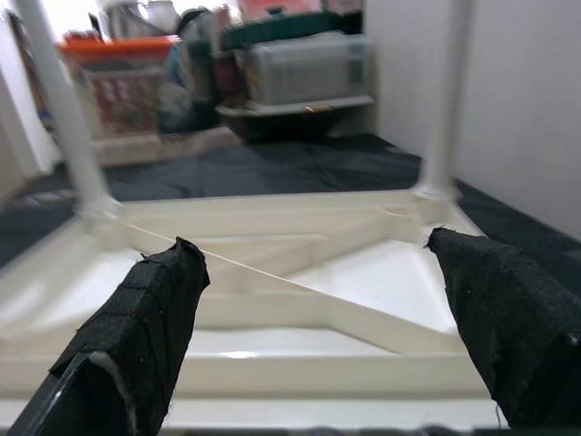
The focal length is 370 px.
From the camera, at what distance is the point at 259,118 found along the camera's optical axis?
0.909 m

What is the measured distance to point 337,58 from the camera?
2.810ft

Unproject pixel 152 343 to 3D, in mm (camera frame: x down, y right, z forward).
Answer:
(24, -27, 72)

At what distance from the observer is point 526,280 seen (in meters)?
0.071

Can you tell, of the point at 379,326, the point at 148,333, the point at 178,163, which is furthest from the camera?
the point at 178,163

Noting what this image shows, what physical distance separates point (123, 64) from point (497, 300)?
1.268 meters

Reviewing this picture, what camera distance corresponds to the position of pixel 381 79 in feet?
2.845

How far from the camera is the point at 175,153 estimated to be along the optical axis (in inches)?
47.83

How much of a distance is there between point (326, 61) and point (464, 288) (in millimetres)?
859

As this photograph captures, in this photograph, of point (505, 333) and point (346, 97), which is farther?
point (346, 97)

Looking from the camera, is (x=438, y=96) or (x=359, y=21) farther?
(x=359, y=21)

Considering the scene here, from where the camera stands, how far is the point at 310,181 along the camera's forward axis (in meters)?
0.694

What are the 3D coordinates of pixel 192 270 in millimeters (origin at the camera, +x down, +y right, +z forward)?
(13, -27, 97)

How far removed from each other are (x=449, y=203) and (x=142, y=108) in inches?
41.24

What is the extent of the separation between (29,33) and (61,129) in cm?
11.1

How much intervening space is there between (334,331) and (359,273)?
8.8 centimetres

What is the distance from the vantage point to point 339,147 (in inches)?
33.95

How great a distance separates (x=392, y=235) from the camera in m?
0.424

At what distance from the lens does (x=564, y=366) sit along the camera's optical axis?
62mm

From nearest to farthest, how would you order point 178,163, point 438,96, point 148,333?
point 148,333 < point 438,96 < point 178,163

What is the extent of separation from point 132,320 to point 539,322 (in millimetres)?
73

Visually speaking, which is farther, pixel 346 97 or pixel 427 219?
pixel 346 97

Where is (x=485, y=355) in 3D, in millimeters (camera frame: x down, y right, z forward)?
(29, 42, 80)
